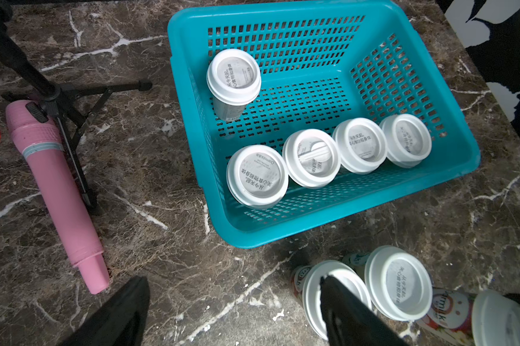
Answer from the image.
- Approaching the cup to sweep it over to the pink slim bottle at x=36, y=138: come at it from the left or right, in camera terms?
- right
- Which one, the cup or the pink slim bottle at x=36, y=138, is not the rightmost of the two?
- the pink slim bottle
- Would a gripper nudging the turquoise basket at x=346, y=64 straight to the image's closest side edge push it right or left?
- right
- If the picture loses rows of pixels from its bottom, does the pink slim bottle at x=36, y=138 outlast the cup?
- no
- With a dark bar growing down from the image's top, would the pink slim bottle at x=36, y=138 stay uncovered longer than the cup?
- yes
